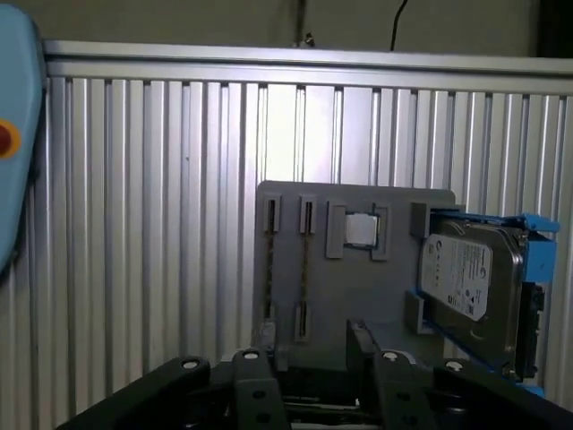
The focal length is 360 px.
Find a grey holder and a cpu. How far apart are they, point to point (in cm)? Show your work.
Grey holder: at (358, 295), depth ≈ 37.0 cm
Cpu: at (360, 230), depth ≈ 35.8 cm
Difference in the image plane ≈ 6.8 cm
Depth difference = 37.0 − 35.8 = 1.2 cm
Distance = √(difference in the image plane² + depth difference²) = √(6.8² + 1.2²) = 6.9 cm
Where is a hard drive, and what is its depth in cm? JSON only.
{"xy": [471, 288], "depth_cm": 27.0}
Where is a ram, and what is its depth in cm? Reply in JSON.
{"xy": [305, 269], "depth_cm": 36.5}
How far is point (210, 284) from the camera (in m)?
0.375
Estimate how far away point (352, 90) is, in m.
0.363
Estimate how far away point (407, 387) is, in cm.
9.4
